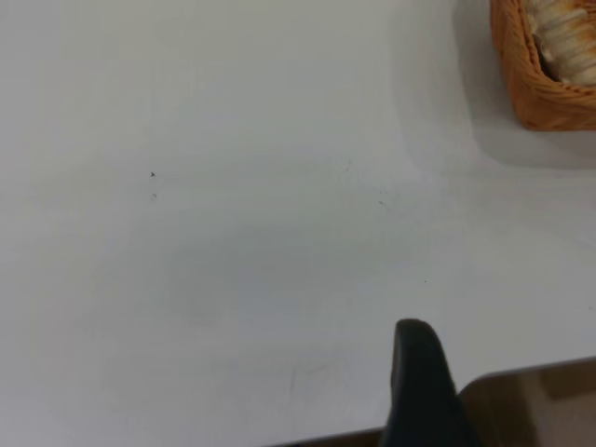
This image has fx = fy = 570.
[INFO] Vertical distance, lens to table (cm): 42.8
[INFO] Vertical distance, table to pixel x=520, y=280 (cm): 0.0
